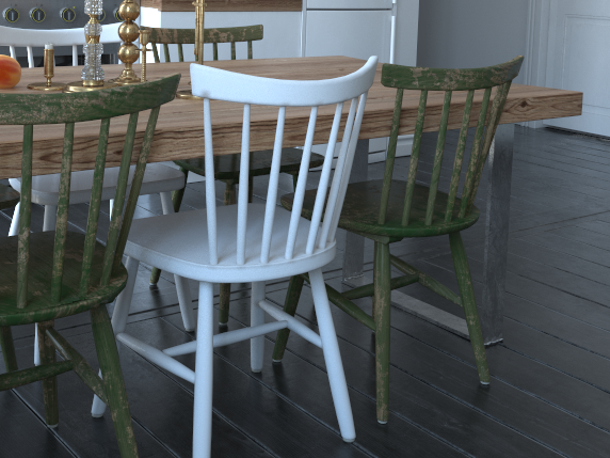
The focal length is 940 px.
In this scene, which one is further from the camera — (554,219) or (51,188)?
(554,219)

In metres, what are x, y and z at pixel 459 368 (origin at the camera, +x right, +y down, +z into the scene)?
(0.40, 0.35, 2.55)

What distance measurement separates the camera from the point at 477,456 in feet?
6.97

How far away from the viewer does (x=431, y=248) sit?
3545 mm

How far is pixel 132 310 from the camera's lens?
9.32 feet

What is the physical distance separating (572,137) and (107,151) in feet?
15.8

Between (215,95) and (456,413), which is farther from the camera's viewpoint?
(456,413)

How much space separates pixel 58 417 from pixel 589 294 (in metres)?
1.77

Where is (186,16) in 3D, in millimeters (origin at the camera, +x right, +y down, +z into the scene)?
(-534, -942, 4110)

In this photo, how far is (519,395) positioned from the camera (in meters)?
2.41

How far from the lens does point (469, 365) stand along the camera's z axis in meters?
2.57

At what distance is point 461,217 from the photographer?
2.27 metres

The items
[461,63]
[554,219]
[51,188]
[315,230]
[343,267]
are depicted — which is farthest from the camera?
[461,63]

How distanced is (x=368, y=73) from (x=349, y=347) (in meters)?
0.99

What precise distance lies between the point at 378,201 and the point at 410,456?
616mm

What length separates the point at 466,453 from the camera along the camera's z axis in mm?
2136

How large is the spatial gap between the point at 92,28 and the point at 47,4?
192 cm

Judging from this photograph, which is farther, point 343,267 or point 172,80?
point 343,267

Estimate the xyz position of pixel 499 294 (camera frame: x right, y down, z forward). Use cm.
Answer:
(54, 18, 269)

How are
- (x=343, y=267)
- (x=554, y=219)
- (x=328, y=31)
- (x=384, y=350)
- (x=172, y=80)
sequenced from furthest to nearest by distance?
(x=328, y=31) > (x=554, y=219) > (x=343, y=267) > (x=384, y=350) > (x=172, y=80)

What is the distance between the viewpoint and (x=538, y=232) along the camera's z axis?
3.82 m

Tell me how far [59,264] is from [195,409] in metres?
0.47

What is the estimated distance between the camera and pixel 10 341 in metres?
2.37
